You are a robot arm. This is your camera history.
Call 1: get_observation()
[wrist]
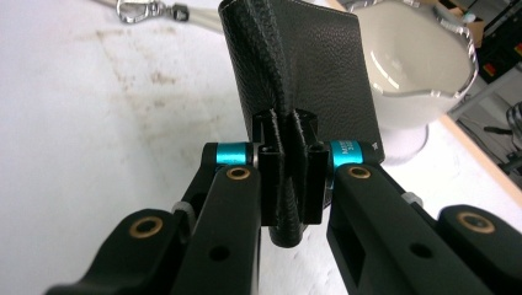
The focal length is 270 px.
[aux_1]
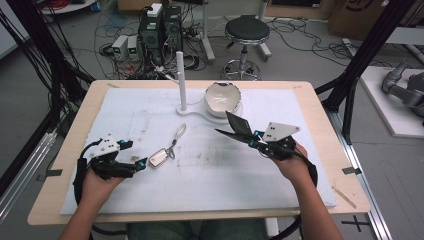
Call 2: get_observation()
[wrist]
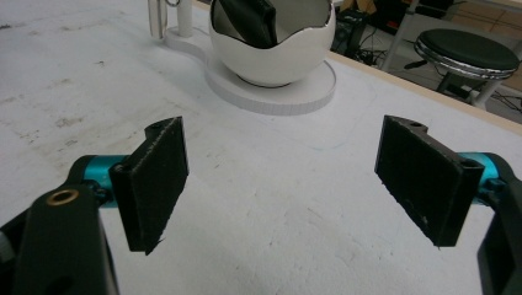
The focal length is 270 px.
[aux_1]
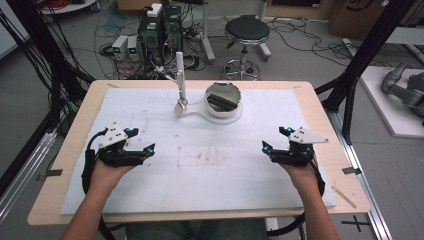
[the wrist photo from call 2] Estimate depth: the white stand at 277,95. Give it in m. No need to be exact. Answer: ~0.29 meters
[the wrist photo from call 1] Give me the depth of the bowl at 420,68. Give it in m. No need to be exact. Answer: ~0.27 meters
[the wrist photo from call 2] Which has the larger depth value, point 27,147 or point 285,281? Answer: Point 27,147
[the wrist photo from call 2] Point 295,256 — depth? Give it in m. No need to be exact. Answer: ~0.18 meters
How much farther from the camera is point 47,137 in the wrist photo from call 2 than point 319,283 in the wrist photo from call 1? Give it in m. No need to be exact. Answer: 0.04 meters
